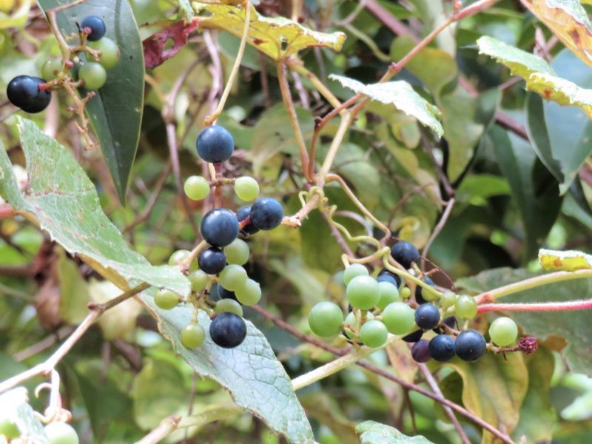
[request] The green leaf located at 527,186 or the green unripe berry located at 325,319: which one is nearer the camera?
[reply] The green unripe berry.
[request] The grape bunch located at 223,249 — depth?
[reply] 28 centimetres.
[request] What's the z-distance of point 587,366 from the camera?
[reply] 36 centimetres.
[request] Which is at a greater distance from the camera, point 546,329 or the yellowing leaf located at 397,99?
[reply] Point 546,329.
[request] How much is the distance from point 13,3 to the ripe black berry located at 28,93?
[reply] 9 centimetres.
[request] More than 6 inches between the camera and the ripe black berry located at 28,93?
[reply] Yes.
